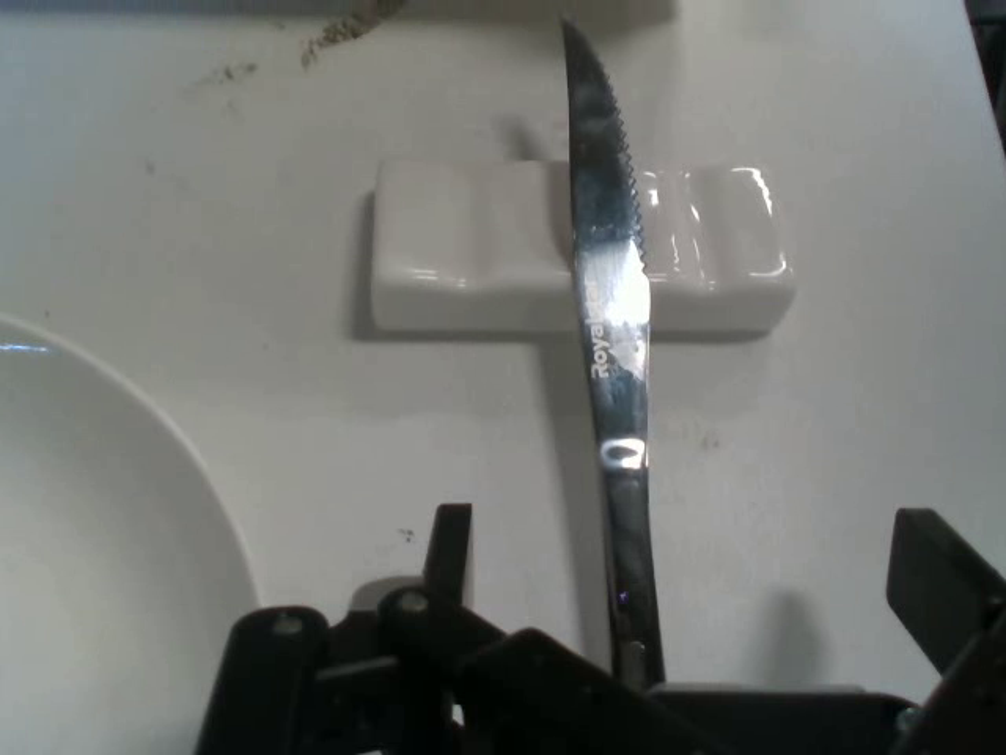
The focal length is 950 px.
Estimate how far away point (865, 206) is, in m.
0.263
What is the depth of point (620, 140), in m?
0.232
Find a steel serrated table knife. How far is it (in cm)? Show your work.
Position in the image: (609, 345)
Endpoints: (584, 356), (648, 350)
Size in the image = √((648 - 584)² + (356 - 350)²) = 64 px
True size ≈ 1.5 cm
Distance = focal length · true size / size in the image = 950 · 1.5 / 64 = 22.3 cm
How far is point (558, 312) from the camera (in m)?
0.229
